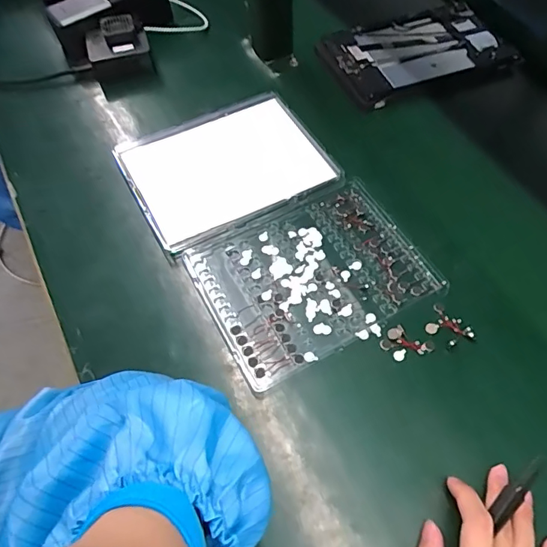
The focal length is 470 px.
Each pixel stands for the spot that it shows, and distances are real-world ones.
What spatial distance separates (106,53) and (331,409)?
550 mm

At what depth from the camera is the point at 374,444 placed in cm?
38.1

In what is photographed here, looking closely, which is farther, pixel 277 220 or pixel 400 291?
pixel 277 220

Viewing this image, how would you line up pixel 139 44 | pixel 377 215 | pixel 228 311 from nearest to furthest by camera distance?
pixel 228 311 < pixel 377 215 < pixel 139 44

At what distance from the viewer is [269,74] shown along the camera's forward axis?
0.63 metres

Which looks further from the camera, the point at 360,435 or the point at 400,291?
the point at 400,291

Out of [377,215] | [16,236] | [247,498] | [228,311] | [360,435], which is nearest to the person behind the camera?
[247,498]

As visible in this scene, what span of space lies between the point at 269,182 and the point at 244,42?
7.94 inches

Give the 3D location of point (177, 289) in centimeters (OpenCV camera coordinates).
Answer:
(-9.4, 1.6, 47.1)

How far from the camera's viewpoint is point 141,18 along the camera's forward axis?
654 millimetres

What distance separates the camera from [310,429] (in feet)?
1.27

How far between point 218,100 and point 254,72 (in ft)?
0.21

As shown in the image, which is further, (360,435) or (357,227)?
(357,227)

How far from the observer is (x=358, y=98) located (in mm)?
612

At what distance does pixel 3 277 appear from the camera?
4.971 ft

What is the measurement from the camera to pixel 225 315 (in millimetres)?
447

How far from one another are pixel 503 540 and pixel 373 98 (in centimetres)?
51.4

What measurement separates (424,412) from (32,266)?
4.792 ft

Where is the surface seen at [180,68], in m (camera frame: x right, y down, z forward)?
(-0.129, -0.289, 0.678)

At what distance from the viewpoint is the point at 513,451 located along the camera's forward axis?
357 millimetres

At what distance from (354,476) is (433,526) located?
68mm

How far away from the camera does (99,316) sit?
45.9 centimetres

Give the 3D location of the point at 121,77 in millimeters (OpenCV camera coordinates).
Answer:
(-202, -263, 650)
